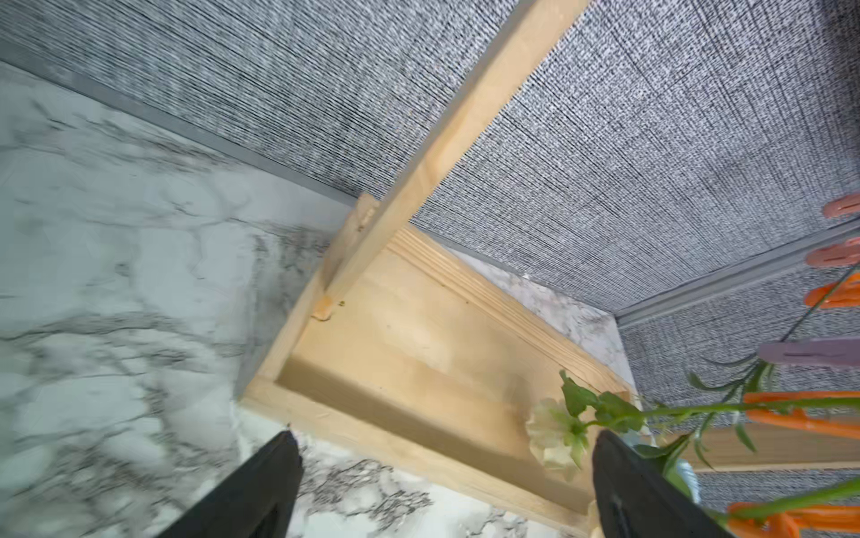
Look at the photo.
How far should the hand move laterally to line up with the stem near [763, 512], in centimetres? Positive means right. 18.1
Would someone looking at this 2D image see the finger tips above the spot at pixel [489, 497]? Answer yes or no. yes
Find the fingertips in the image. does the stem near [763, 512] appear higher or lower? lower
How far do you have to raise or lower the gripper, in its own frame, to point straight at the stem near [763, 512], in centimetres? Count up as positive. -9.9
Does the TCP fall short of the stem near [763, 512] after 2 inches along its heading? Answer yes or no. no
